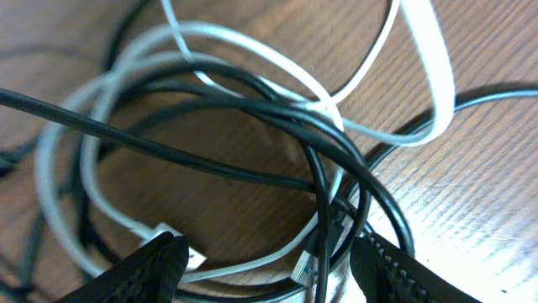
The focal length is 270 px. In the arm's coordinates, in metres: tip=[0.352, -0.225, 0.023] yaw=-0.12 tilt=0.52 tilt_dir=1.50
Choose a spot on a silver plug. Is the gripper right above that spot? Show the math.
Silver plug: pixel (304, 268)
Where the gripper would land: (270, 229)
Gap right in the picture ≈ 0.015 m
Gap up in the picture ≈ -0.015 m
Picture right, in the arm's axes = (cos(yaw), sin(yaw)) = (cos(-0.12), sin(-0.12)) = (0.993, -0.120)
Picture up, in the arm's axes = (-sin(yaw), cos(yaw)) = (0.120, 0.993)
Move = gap right × picture right + gap up × picture up = 0.015 × (0.993, -0.120) + (-0.015) × (0.120, 0.993) = (0.013, -0.017) m
Target = tip + move = (0.352, -0.225) + (0.013, -0.017) = (0.365, -0.242) m
Distance to move = √(0.013² + (-0.017)²) = 0.021 m
Lined up (within 0.02 m)? 0.021 ≥ 0.02, so no
